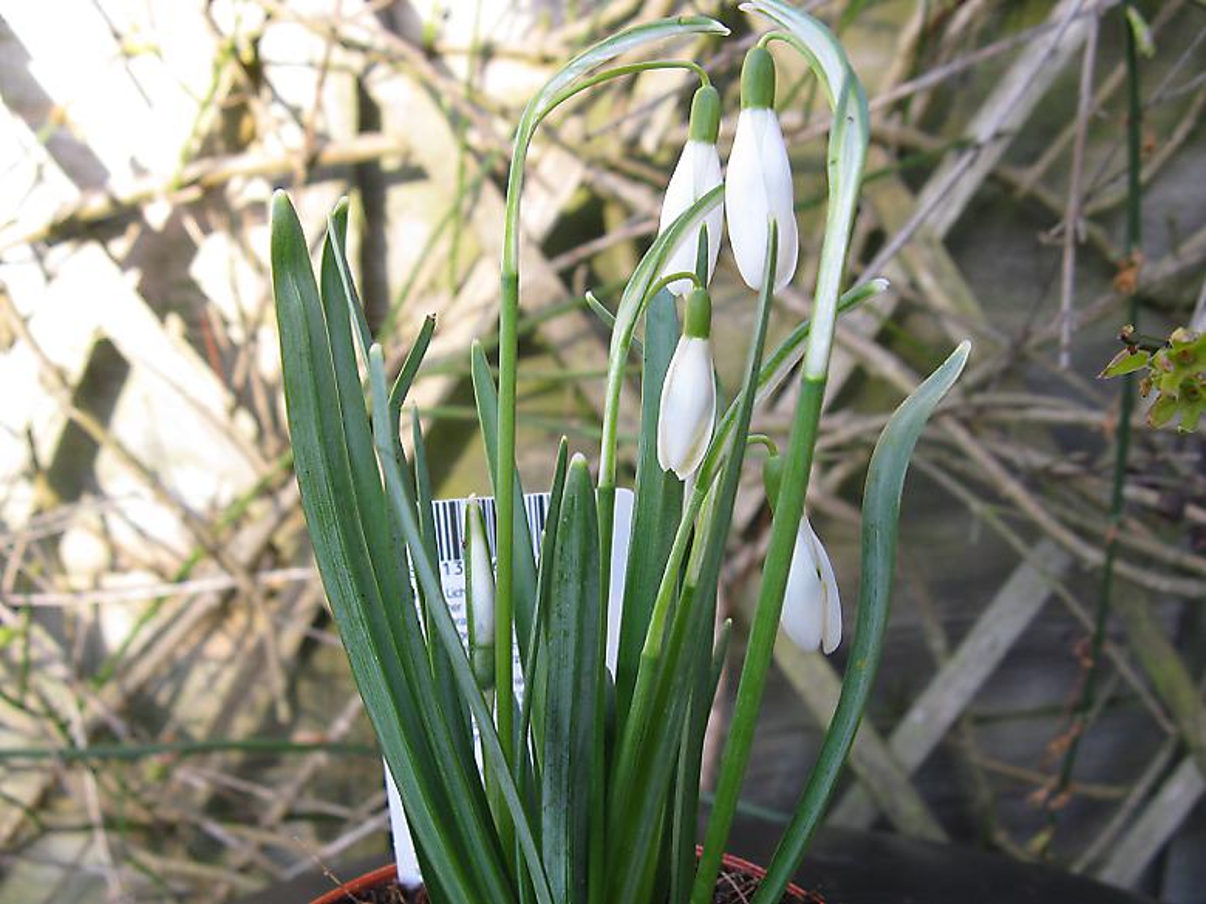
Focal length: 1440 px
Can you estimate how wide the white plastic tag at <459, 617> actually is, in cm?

Approximately 4 centimetres.

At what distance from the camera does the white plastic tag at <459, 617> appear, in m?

Approximately 0.29 metres.

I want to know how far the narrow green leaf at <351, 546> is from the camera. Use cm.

Approximately 24 centimetres.

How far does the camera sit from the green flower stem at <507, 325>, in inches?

Approximately 9 inches.

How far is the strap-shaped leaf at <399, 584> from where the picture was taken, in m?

Approximately 0.25 metres.

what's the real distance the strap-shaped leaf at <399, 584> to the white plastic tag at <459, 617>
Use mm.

Approximately 44 millimetres.

